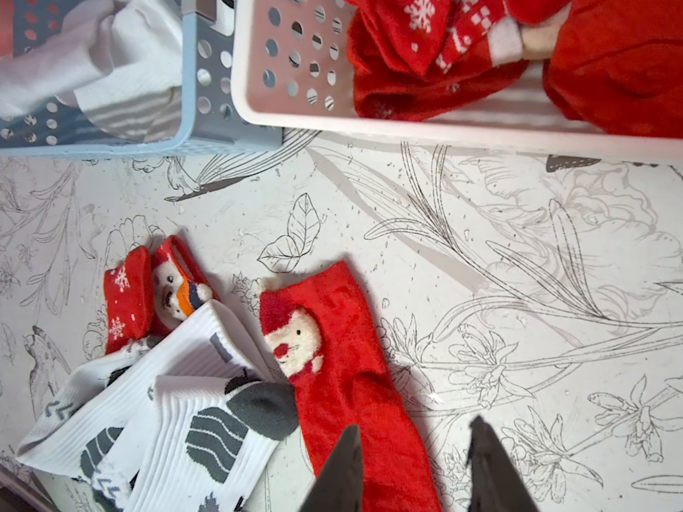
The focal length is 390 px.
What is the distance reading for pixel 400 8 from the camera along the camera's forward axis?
186 millimetres

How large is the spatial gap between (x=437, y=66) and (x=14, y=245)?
0.556 meters

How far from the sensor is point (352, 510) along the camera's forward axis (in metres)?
0.083

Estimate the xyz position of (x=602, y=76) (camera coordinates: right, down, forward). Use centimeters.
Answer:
(10.4, -6.7, 13.6)

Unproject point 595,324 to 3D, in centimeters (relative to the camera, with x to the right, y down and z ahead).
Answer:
(13.3, 3.4, 18.6)

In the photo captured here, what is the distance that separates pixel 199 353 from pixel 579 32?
31.7 cm

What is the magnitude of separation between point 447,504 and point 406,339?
0.096 m

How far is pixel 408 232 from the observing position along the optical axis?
0.804ft

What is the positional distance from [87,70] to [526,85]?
1.074 ft

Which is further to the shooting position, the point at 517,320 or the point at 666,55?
the point at 517,320

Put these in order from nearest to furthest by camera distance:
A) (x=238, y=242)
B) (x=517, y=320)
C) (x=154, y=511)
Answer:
(x=517, y=320)
(x=238, y=242)
(x=154, y=511)

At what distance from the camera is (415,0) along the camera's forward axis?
0.596ft

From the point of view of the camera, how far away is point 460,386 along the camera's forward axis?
0.765 feet

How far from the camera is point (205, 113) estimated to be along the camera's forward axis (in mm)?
229

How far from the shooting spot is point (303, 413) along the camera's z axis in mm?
285

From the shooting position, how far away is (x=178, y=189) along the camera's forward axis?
0.366 m

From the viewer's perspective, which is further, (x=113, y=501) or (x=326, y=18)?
(x=113, y=501)

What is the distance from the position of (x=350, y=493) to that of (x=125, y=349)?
32.1cm

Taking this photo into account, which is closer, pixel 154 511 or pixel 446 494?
pixel 446 494

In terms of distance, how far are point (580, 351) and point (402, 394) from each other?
0.114 m

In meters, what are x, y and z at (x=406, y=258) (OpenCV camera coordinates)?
(0.043, 0.001, 0.248)

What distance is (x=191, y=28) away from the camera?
0.707 ft

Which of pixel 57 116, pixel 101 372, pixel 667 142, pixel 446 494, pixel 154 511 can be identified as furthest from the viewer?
pixel 57 116
